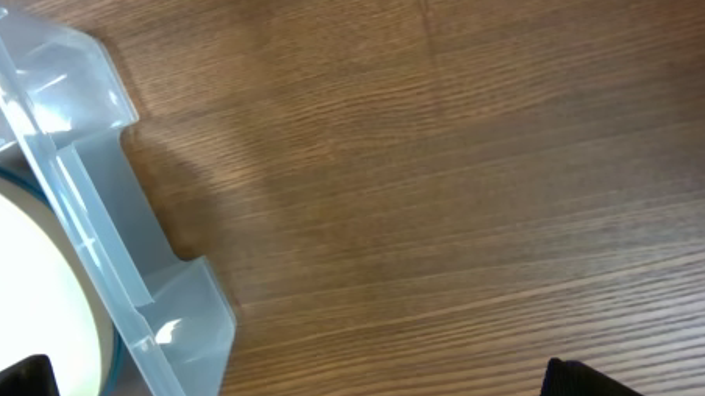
The picture puts the spot at (x=392, y=10) at a depth of thirty-one centimetres.
The distance from the spot at (x=655, y=384) to the spot at (x=406, y=102) is twenty-six centimetres.
The distance from the camera to the spot at (x=655, y=384) is thirty-six centimetres.
The 3D distance between the spot at (x=392, y=10) and the spot at (x=134, y=17) comes to sixteen centimetres.
Going straight from the spot at (x=216, y=127) to the spot at (x=342, y=88) covers nine centimetres.
The spot at (x=342, y=88) has a depth from the camera of thirty-two centimetres.
Looking through the camera, the spot at (x=509, y=293) is about thirty-five centimetres away.
